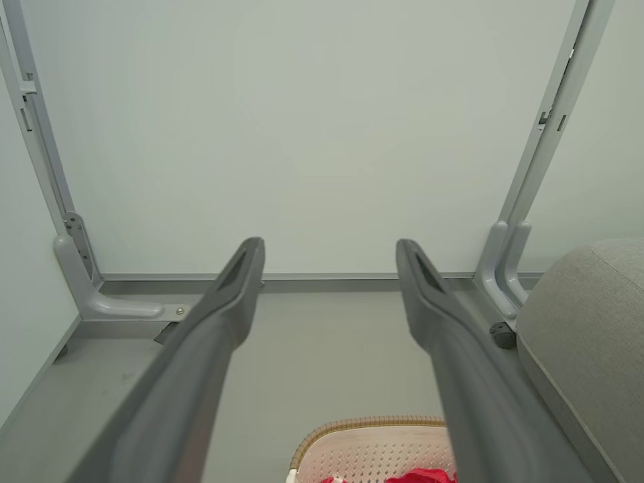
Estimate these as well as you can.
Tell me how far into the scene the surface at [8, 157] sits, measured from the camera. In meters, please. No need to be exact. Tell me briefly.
The surface at [8, 157] sits about 0.44 metres away.
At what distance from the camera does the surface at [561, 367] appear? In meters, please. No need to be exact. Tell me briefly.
Somewhere near 0.54 metres.
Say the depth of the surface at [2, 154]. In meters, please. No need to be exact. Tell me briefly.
About 0.43 metres from the camera.
